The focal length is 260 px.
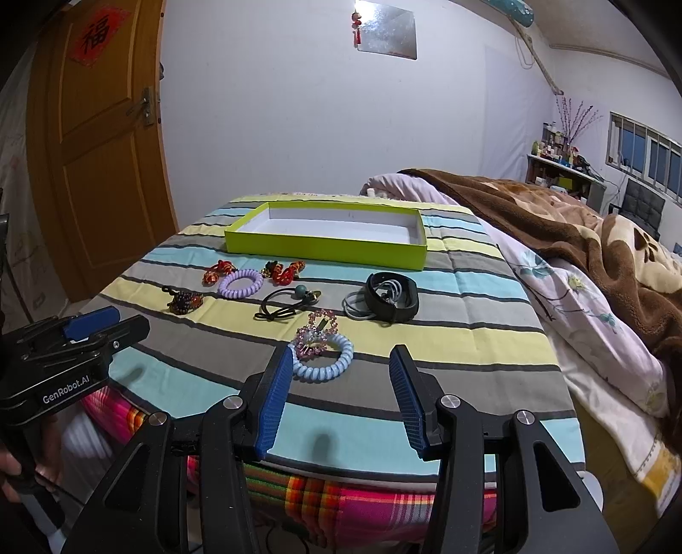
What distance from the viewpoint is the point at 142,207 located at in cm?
90.9

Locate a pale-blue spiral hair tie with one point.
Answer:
(324,362)

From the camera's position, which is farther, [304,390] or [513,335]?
[513,335]

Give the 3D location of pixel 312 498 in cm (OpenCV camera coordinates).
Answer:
(-1.5, 12.2, 11.3)

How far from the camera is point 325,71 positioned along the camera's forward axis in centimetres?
107.3

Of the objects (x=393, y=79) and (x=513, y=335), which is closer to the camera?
(x=513, y=335)

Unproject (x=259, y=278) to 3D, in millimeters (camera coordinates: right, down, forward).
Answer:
(-92, -9, 294)

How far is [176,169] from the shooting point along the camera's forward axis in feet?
3.764

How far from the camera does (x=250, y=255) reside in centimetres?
35.5

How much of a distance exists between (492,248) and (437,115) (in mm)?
1499

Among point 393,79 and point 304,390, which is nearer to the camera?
point 304,390

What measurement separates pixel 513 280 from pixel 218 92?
149.5 centimetres

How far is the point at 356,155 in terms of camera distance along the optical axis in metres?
1.402

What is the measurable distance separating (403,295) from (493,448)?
20.0 centimetres

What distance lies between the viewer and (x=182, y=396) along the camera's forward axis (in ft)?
0.538

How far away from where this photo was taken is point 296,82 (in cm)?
107.7

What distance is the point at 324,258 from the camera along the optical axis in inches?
13.19

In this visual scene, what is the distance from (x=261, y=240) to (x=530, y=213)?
0.711 meters
